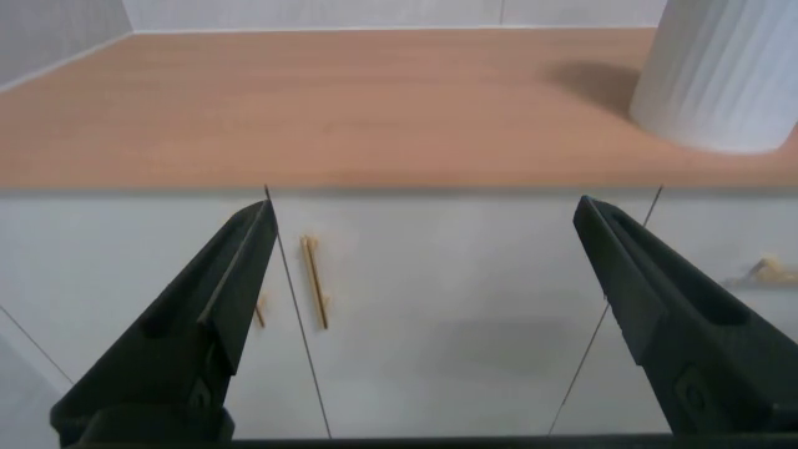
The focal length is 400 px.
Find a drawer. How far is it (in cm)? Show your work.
Location: (458, 282)
Edges: (301, 314), (600, 314)
Apparent size = 600 − 301 = 299 px
Physical size ≈ 39.0 cm
Distance from the camera = focal length × physical size ÷ apparent size = 400 × 39.0 ÷ 299 = 52.2 cm
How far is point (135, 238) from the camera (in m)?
0.43
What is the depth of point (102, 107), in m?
0.52
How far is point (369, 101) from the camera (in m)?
0.52
